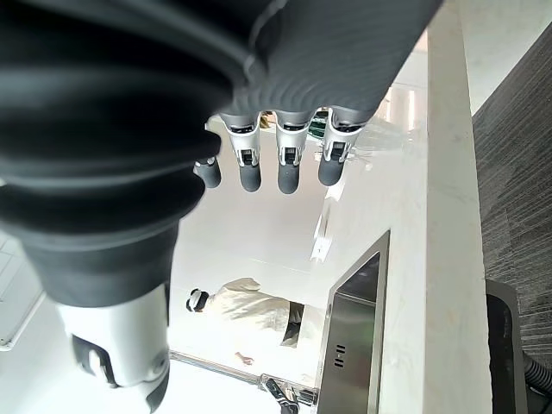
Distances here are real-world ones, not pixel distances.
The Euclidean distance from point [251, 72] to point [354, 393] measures 705 millimeters.
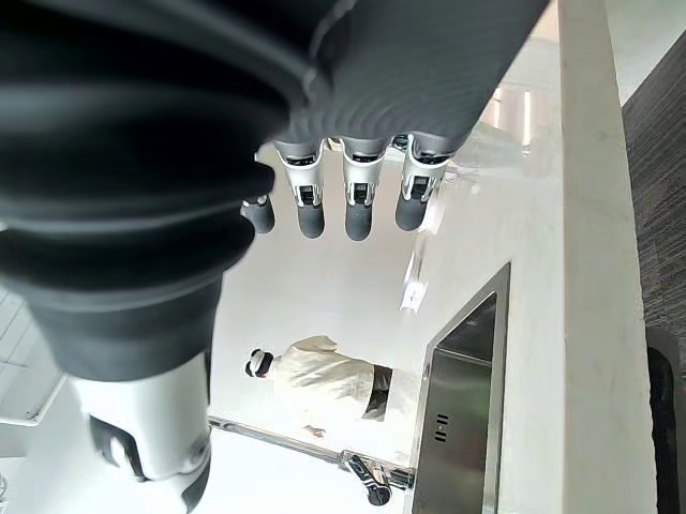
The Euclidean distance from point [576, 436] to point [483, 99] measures 229 millimeters.
